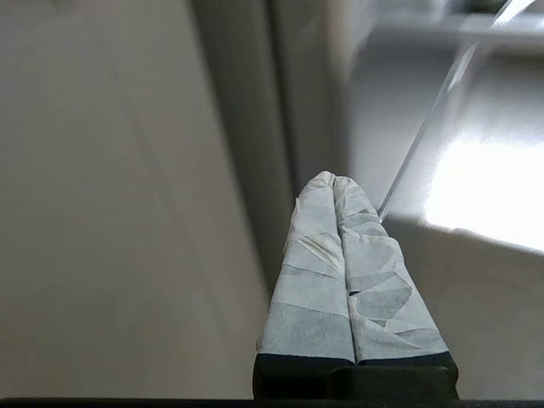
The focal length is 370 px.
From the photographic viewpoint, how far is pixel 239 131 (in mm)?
263

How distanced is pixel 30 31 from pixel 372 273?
17.8 centimetres

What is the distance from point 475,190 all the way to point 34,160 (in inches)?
58.72

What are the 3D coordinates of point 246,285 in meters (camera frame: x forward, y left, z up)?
(0.354, 0.023, -0.078)

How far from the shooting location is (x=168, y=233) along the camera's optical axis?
0.873ft

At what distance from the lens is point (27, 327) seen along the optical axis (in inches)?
9.22

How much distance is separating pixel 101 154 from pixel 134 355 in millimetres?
177

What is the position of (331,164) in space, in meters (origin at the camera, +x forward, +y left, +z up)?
(0.349, -0.057, 0.038)

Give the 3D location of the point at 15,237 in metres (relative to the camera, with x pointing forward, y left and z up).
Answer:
(0.205, 0.136, -0.018)

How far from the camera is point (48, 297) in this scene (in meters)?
0.233

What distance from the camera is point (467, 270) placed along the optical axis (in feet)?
3.790

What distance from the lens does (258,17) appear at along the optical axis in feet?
0.759

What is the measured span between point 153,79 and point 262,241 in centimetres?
17.4

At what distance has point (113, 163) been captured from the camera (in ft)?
0.715

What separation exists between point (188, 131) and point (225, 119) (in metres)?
0.028

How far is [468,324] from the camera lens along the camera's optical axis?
104.2 centimetres

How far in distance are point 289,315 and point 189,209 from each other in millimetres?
203

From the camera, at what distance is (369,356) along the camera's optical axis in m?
0.067

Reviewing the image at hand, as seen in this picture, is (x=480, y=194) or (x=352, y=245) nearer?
(x=352, y=245)

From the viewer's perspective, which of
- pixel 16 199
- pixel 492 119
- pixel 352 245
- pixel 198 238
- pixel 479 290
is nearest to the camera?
pixel 352 245

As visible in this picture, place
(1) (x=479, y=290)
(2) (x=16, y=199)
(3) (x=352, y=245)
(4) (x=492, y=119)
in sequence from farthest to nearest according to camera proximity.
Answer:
(4) (x=492, y=119)
(1) (x=479, y=290)
(2) (x=16, y=199)
(3) (x=352, y=245)

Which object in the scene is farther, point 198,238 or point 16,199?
point 198,238

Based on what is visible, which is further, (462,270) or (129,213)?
(462,270)
